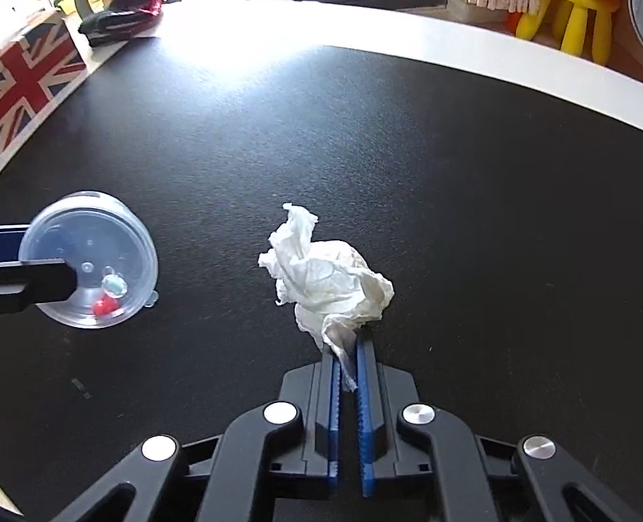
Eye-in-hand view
the depth at pixel column 100, row 45? In cm, please.

Relative to the camera, pixel column 100, row 45 sits at a depth of 41.5 cm.

From where this photo was taken, how far away is pixel column 624, row 200? In cm, please.

The range from the camera to pixel column 624, row 200 is 20.6 cm.

Which is the more faraway one, pixel column 422, row 102 or pixel column 320, row 197?

Depth comparison of pixel column 422, row 102 and pixel column 320, row 197: the farther is pixel column 422, row 102.

What's the camera's distance to pixel column 512, row 21? In cm, please.

Pixel column 512, row 21 is at a depth of 104.2 cm.

what depth is pixel column 39, row 326 at
In cm, please.

Relative to the camera, pixel column 39, row 326 sits at a depth of 21.0 cm.

Need depth of pixel column 193, row 110 from the camera. In cm, please.

Looking through the camera, pixel column 193, row 110 is about 29.7 cm away.

Work out how far pixel column 100, row 45 is from pixel column 39, row 326. In cm, please.

Pixel column 39, row 326 lies at a distance from pixel column 100, row 45 of about 41.2 cm.

